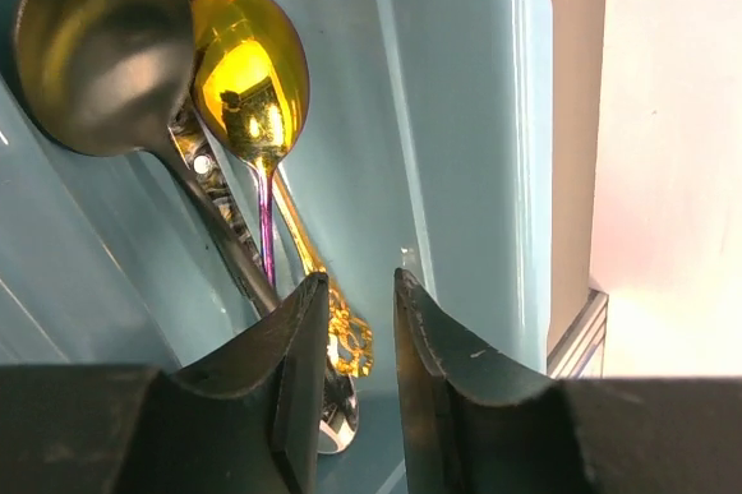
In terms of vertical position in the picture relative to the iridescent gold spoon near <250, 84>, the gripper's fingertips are further down.
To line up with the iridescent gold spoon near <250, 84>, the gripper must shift left.
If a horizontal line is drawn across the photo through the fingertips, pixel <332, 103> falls above it.
